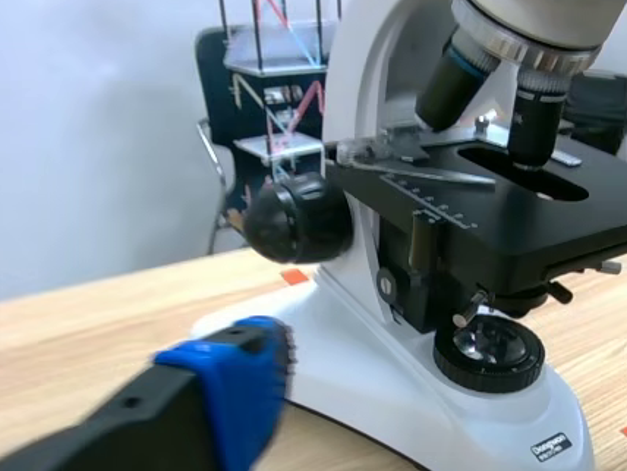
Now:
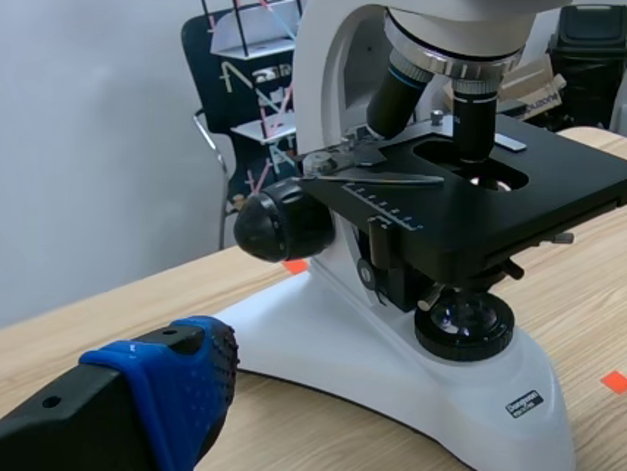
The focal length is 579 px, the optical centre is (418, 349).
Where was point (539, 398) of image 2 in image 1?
[568, 442]
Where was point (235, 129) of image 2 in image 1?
[238, 143]
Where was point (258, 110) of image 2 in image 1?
[265, 126]
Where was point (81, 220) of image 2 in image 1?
[65, 217]
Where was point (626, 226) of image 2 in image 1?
out of view
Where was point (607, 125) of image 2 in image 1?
hidden
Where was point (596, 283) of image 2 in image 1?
[613, 329]
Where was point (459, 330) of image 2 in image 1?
[484, 358]
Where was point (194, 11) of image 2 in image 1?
[211, 21]
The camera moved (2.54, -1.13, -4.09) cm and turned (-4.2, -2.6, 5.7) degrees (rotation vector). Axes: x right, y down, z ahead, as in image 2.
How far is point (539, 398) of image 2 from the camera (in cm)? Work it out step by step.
Match in image 1: (568, 442)
Lens distortion: small
With the camera's turn undone = (568, 442) rotated by (4.2, 2.6, -5.7) degrees = (601, 383)
Disparity in x = 601 - 539 = 62 px
Pixels from centre = 601 - 418 = 183 px
Depth = (focal length · move right - pixels from centre · move ahead) / disparity = (579 · 2.54 - 183 · (-4.09)) / 62 = (1470.66 - (-748.47)) / 62 = 2219.13 / 62 = 35.8 cm
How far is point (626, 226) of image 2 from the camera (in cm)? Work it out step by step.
Match in image 1: out of view, so can't triangulate
Estimated depth ≈ 63.0 cm
